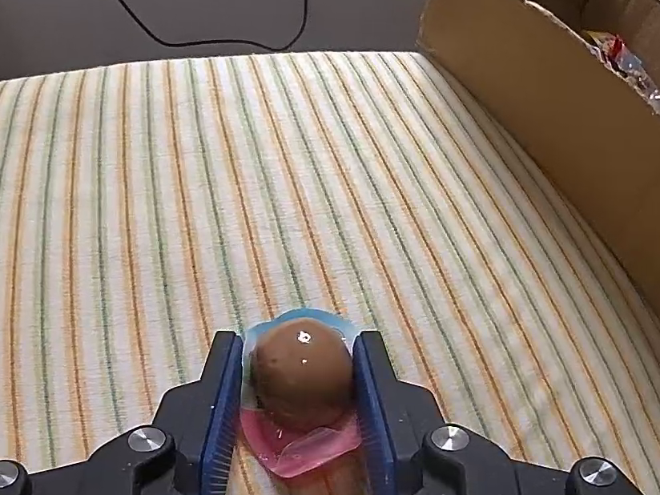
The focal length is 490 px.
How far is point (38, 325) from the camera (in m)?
0.122
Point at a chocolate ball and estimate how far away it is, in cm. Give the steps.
Position in the image: (300, 364)
Opposite edges: (253, 387), (351, 362)
Size in pixels = sqrt((351 - 253)**2 + (387 - 362)**2) = 101 px
Actual size ~ 2.4 cm
Depth = focal length * actual size / size in pixels = 490 * 2.4 / 101 = 11.6 cm
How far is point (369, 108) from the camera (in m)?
0.203
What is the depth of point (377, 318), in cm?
14.1
